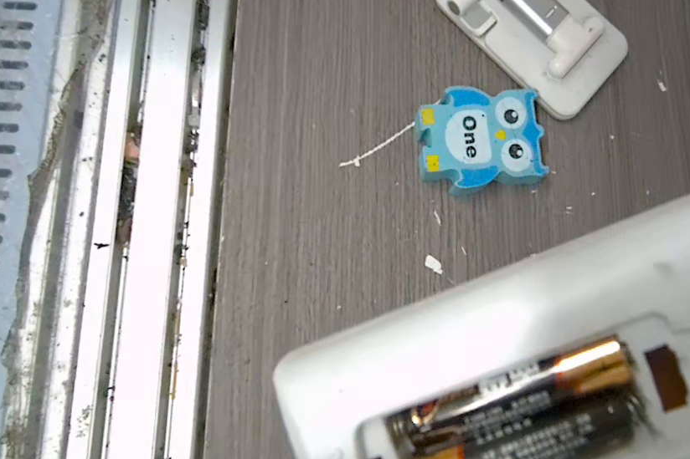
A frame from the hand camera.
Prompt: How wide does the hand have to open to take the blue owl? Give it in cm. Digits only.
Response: 6.9

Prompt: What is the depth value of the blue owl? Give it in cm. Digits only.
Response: 31.0

